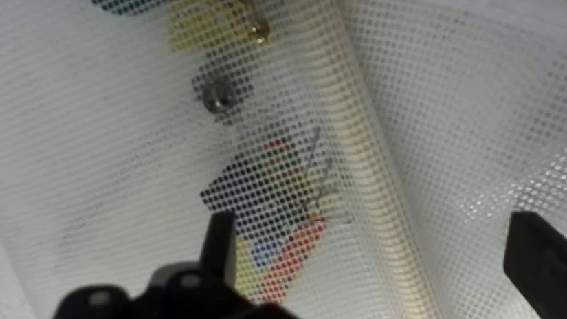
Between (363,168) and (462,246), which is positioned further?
(462,246)

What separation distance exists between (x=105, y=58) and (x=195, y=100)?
4.2cm

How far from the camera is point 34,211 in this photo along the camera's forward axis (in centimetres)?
27.2

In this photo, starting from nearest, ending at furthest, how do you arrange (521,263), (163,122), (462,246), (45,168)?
(521,263) → (462,246) → (163,122) → (45,168)

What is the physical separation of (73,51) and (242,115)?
0.261 ft

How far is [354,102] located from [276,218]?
6.6 cm

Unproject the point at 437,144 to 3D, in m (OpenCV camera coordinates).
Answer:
(0.050, -0.005, 0.164)

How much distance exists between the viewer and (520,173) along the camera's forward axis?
0.167m

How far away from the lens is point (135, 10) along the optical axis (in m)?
0.178

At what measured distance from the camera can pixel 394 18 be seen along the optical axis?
0.147m

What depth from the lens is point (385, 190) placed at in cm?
15.5

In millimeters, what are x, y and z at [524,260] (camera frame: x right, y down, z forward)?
(71, 30, 148)

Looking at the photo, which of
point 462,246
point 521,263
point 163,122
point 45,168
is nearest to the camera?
point 521,263

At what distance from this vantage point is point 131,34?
0.186 m

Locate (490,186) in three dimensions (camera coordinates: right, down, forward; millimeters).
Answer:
(70, 9, 171)

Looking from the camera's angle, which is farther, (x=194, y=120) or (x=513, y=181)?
(x=194, y=120)

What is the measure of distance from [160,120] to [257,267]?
0.241ft

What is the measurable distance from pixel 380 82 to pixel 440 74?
2.1 centimetres

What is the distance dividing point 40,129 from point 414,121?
17.4cm

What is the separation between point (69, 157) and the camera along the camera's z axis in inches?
9.37

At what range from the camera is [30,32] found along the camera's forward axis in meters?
0.208

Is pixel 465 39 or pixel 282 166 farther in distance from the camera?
pixel 282 166

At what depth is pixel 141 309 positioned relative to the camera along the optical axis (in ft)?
0.367
